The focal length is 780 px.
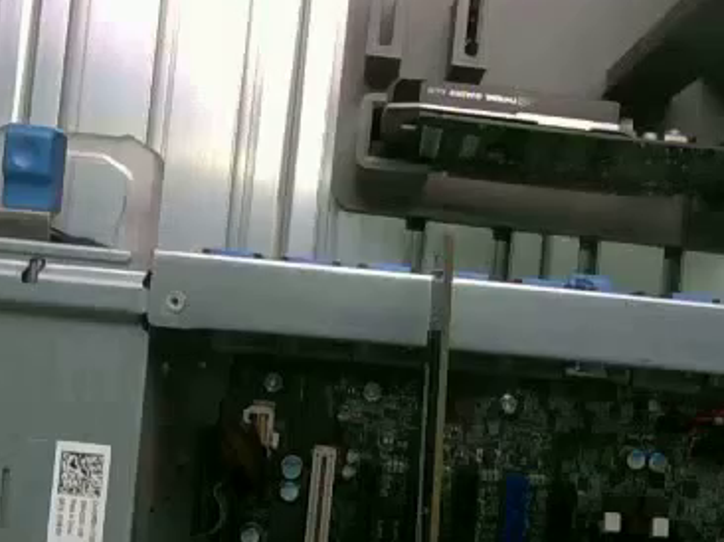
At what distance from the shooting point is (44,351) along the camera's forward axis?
185mm

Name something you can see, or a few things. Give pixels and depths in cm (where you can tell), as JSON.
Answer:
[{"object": "ram", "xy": [438, 455]}, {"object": "motherboard", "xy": [679, 517], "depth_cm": 32.8}, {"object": "computer case", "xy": [578, 317], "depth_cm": 18.3}, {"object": "blue latch", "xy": [34, 167], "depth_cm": 31.4}, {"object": "ribbed worktop", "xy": [143, 22], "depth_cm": 36.0}, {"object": "expansion card", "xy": [600, 151], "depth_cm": 29.2}]

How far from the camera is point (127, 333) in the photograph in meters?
0.186

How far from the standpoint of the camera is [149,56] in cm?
35.9

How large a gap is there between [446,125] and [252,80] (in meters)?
0.112

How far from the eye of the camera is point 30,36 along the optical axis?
1.176 ft

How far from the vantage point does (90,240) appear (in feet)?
1.116

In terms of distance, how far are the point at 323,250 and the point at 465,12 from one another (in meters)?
0.118

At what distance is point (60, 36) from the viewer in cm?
35.9

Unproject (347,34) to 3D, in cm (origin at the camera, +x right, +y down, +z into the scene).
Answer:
(-0.6, -10.5, 36.1)

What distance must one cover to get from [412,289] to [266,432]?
0.499 ft

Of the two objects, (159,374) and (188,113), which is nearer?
(159,374)

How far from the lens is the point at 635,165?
0.989ft

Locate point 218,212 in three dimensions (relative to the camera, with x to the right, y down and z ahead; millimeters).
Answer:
(-64, -25, 352)

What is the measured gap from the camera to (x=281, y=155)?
35.5cm

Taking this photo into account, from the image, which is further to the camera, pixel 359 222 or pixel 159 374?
pixel 359 222

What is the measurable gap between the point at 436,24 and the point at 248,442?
0.205 meters

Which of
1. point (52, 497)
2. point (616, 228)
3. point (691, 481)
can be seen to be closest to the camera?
point (52, 497)
